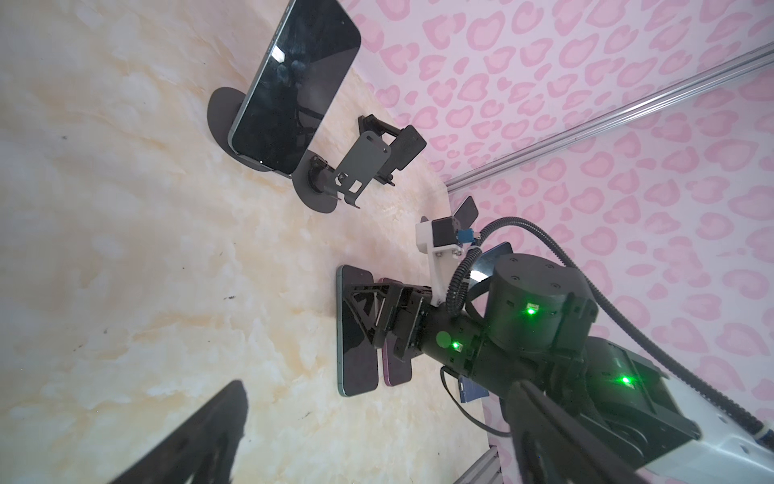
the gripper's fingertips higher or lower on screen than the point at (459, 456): higher
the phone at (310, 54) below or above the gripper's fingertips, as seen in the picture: above
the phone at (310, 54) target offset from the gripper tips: left: 54 millimeters, up: 118 millimeters, forward: 217 millimeters
